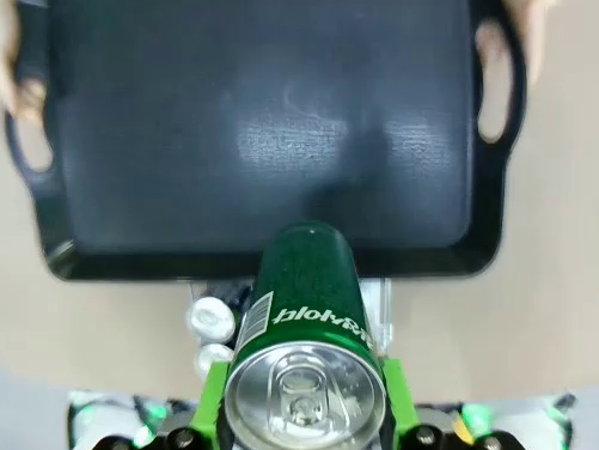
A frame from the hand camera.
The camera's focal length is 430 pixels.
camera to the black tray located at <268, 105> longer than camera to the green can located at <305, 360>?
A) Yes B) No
A) Yes
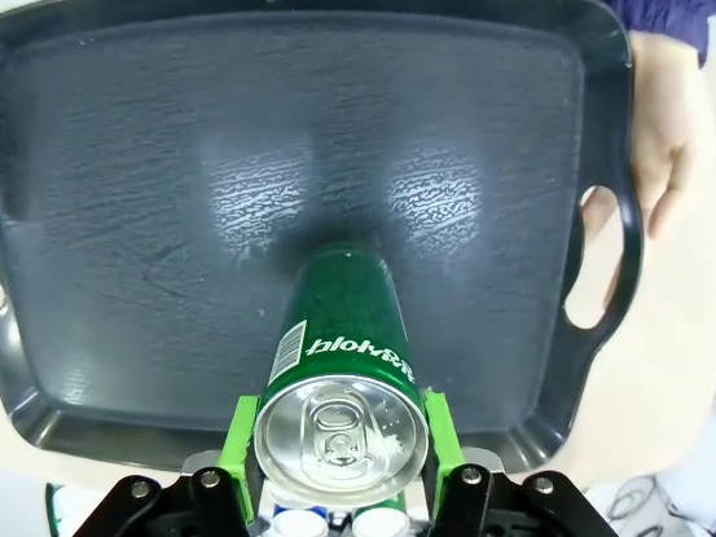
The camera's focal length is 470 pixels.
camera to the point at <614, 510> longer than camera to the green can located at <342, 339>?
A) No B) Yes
B) Yes
